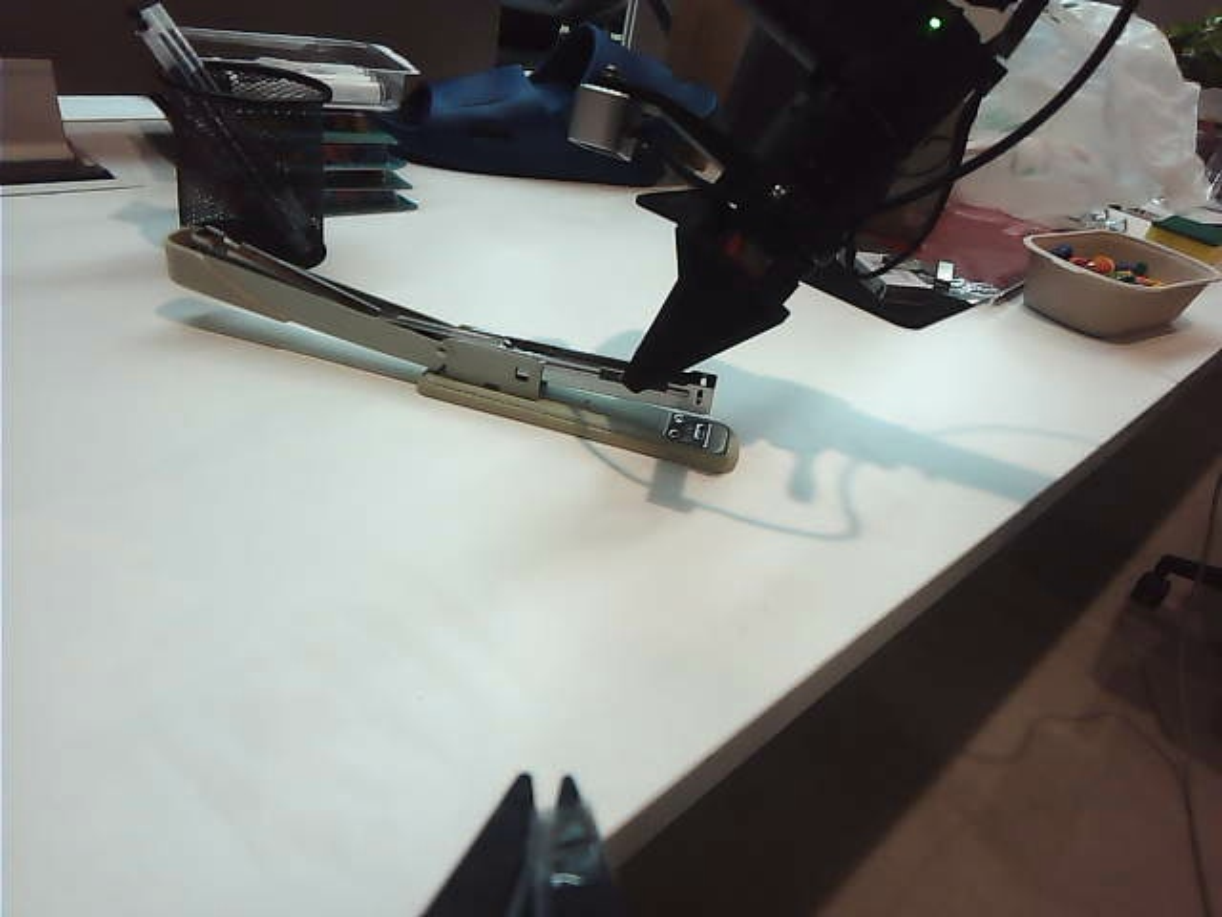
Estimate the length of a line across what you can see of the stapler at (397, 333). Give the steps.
Physical size ≈ 29.3 cm
Endpoints: (169, 267), (735, 433)
Size in pixels = √((735 − 169)² + (433 − 267)²) = 590 px
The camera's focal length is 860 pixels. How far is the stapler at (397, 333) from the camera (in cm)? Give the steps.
Distance = focal length × physical size ÷ size in pixels = 860 × 29.3 ÷ 590 = 42.7 cm
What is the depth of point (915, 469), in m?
0.457
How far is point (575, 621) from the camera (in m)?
0.313
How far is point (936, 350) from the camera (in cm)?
60.4
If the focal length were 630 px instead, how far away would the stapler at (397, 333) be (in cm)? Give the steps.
Distance = focal length × physical size ÷ size in pixels = 630 × 29.3 ÷ 590 = 31.3 cm
